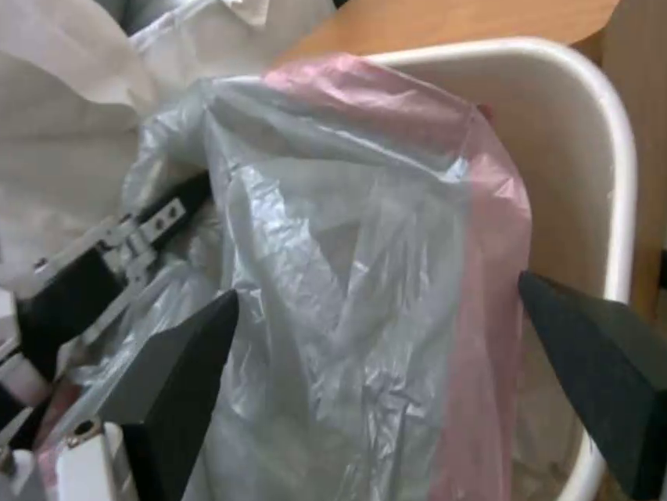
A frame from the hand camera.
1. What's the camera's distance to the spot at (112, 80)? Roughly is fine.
38cm.
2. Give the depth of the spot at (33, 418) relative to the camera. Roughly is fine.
22cm.
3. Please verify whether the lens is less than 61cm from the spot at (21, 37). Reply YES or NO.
YES.
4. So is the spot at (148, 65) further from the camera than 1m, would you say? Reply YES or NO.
NO.
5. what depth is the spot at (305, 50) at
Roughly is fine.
49cm.
